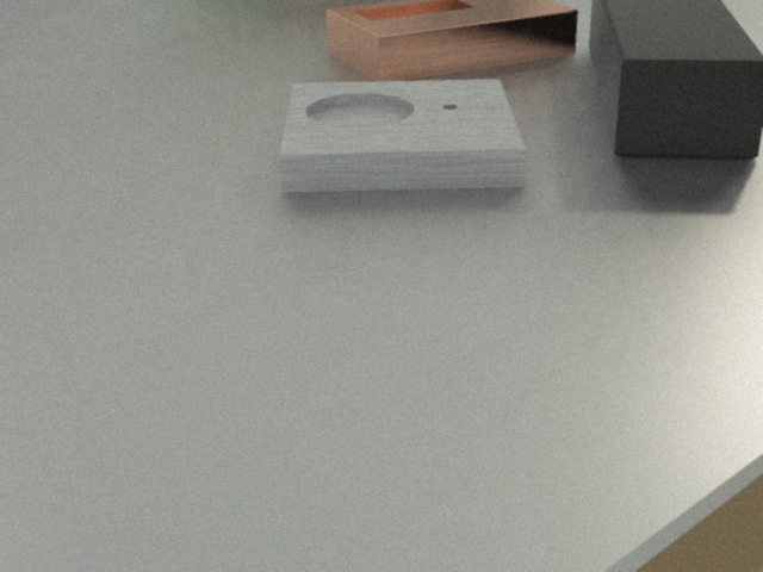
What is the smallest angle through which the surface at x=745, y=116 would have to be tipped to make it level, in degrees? 90°.
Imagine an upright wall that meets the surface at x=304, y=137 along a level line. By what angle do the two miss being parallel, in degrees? 90°.
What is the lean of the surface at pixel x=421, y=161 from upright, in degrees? 0°.
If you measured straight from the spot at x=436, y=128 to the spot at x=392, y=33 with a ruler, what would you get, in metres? 0.092m.
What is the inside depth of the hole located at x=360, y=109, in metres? 0.004m.
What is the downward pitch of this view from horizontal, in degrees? 27°.
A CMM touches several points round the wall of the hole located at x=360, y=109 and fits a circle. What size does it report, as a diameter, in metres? 0.035m.
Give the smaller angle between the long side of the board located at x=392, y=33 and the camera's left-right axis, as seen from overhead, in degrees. 25°.
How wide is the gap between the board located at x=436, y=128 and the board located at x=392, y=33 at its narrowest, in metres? 0.037m.
